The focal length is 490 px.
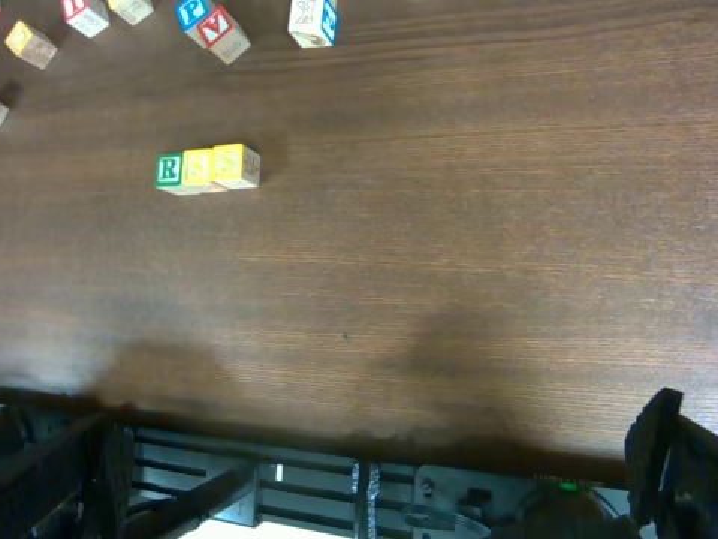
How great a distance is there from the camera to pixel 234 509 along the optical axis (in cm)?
40.9

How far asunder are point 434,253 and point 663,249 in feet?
0.521

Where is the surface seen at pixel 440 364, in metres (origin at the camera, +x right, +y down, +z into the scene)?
(0.062, 0.073, 0.374)

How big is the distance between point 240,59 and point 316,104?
0.099m

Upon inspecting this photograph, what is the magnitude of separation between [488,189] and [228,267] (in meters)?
0.237

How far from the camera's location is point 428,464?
368 millimetres

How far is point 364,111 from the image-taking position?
41.7cm

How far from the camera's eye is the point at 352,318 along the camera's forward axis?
400mm

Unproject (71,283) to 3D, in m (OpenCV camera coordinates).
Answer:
(-0.300, 0.015, 0.500)

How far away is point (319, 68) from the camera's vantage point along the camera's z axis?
0.436m

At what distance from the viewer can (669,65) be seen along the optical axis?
0.346 meters

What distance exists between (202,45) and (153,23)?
10.0 cm

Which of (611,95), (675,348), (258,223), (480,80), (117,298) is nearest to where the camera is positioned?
(675,348)

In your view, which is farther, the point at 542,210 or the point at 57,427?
the point at 57,427

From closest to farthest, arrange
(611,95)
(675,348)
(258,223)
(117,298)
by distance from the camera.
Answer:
1. (675,348)
2. (611,95)
3. (258,223)
4. (117,298)

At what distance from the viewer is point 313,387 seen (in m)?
0.404

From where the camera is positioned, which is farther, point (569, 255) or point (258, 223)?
point (258, 223)

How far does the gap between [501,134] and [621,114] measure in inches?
3.32

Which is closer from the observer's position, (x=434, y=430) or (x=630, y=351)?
(x=630, y=351)

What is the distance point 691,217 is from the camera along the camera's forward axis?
332 mm

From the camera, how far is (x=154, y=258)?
0.470 metres

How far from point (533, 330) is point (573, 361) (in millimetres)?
34

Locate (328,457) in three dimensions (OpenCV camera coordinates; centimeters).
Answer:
(-2.5, 15.2, 39.2)
